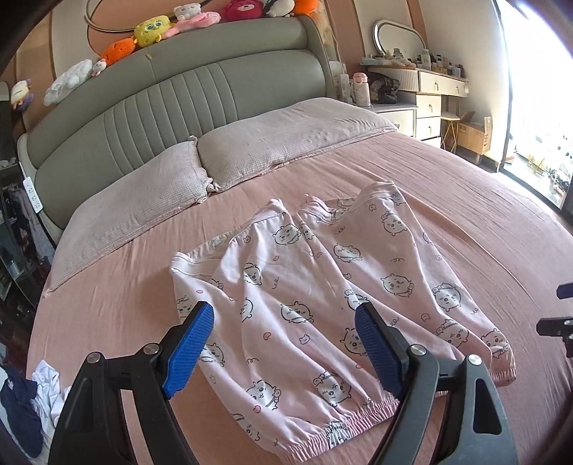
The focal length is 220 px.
**Question:** Please tell me the depth of pixel (x=229, y=85) as seen from the camera.
**Answer:** That's 27.5 inches.

**Question:** In the actual world, pixel (x=457, y=266) is how far from the grey padded headboard located at (x=186, y=93)?
**Answer:** Around 38.3 inches, point to point.

**Question:** which one closer to camera, the grey padded headboard located at (x=186, y=93) or the pink bed located at (x=466, y=221)?
**Answer:** The closer one is the pink bed.

**Question:** Which object lies further away from the lens, pixel (x=446, y=242) or pixel (x=398, y=372)?
**Answer:** Looks like pixel (x=446, y=242).

**Question:** Depth to pixel (x=457, y=266), please.
**Answer:** 9.9 inches or so.

**Question:** Could you check if pixel (x=196, y=236) is closer to the camera than 8 inches?
**Answer:** No

**Question:** At what distance from the camera does pixel (x=278, y=170) appear?
**Answer:** Approximately 22.9 inches.

**Question:** What's the camera's distance to pixel (x=285, y=196)?
**Answer:** 18.6 inches from the camera.

